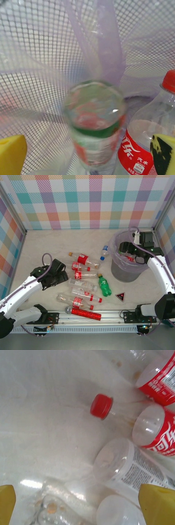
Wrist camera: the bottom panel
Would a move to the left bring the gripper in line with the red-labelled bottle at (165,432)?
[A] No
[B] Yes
A
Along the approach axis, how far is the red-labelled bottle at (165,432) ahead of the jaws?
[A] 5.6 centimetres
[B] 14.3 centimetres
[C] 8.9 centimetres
C
